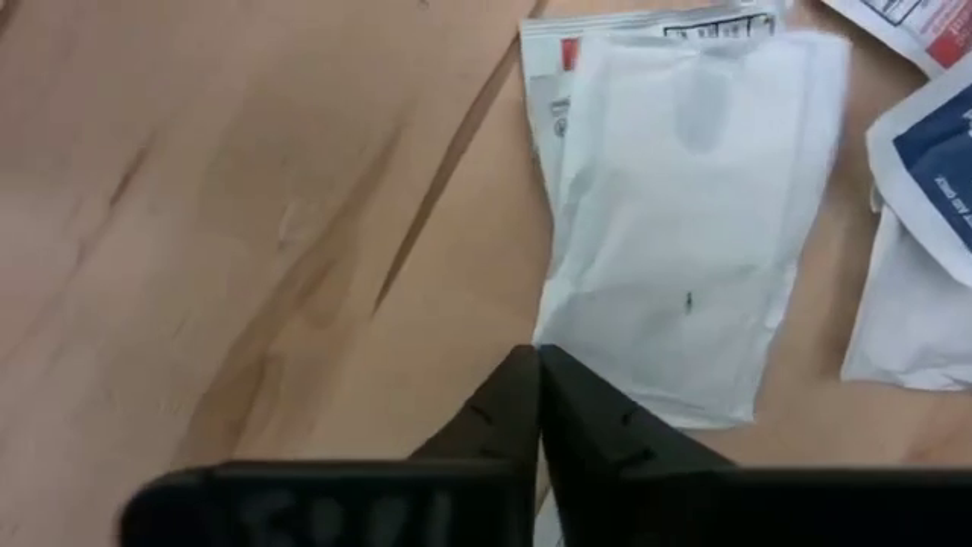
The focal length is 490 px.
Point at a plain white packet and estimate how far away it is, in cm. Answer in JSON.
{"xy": [700, 146], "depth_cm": 10.3}
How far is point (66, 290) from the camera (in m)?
0.099
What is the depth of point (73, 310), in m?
0.100
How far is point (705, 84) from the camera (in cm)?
10.2
